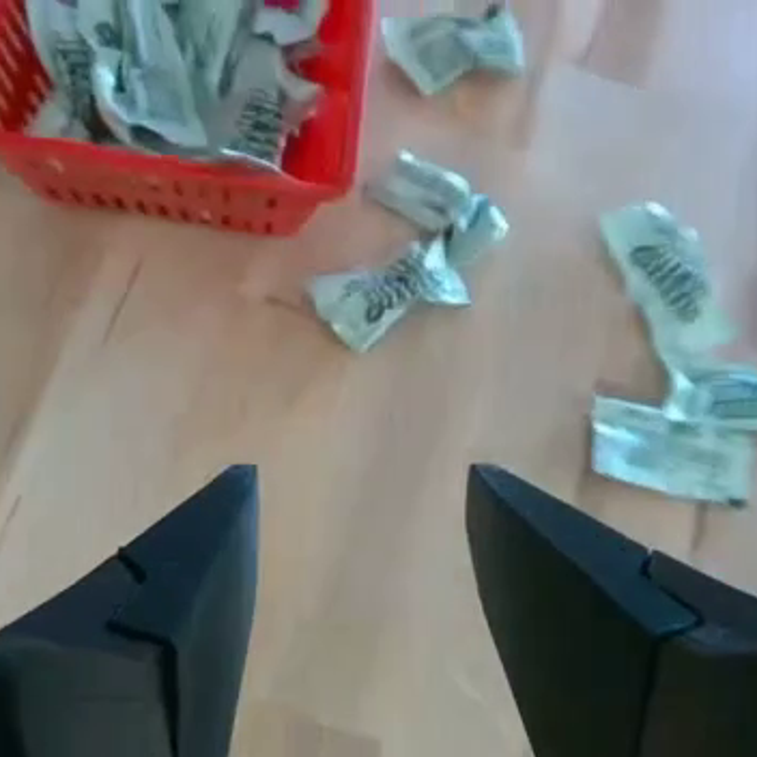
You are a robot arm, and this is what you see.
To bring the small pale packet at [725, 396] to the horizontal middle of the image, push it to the left.
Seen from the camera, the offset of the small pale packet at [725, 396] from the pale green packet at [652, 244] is 18 millimeters to the right, 57 millimeters down and 16 millimeters back.
